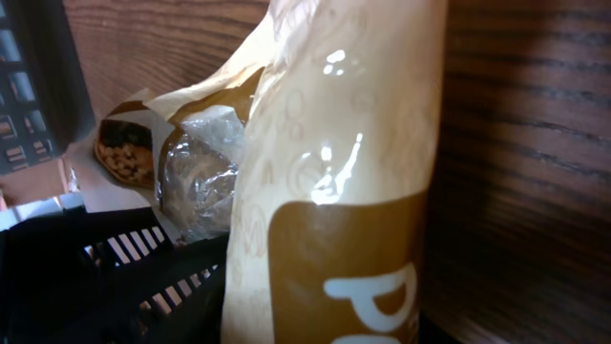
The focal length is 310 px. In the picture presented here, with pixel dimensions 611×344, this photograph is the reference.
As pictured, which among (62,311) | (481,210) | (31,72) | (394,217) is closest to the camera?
(394,217)

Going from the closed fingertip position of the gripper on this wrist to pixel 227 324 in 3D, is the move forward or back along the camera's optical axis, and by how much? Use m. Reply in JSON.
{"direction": "back", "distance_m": 0.021}

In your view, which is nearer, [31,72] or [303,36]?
[303,36]

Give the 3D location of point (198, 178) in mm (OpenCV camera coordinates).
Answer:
(-42, 3, 123)

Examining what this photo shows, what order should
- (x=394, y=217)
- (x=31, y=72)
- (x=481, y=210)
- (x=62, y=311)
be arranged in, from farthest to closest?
(x=31, y=72) > (x=62, y=311) > (x=481, y=210) > (x=394, y=217)

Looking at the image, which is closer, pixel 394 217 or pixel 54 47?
pixel 394 217

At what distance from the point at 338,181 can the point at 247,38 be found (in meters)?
0.077

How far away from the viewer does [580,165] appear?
6.0 centimetres

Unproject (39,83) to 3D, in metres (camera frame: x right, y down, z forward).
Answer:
(-0.257, -0.085, 0.300)

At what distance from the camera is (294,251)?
61 mm

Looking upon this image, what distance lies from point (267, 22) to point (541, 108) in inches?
3.21

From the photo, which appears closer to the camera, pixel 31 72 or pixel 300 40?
pixel 300 40

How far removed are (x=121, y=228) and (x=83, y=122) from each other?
266 millimetres

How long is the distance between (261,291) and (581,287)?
0.069 metres

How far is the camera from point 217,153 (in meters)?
0.115

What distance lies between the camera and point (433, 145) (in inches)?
2.37

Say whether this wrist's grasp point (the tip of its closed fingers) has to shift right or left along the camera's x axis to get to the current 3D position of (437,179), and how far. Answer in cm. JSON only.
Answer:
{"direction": "right", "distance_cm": 3.6}

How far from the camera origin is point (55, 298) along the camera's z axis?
0.336 ft

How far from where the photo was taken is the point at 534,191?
0.067 meters

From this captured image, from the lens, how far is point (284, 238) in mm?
62

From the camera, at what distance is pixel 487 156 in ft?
0.235

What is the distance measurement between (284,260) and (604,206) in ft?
0.208

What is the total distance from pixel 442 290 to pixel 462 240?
0.019m

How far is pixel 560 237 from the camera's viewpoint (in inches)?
2.59

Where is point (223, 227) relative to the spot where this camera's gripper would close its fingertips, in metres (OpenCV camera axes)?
(-0.032, -0.011, 0.033)

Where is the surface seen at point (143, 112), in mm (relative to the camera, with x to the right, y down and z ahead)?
(-65, -24, 127)

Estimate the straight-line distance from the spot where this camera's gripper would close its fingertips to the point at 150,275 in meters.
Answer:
0.063
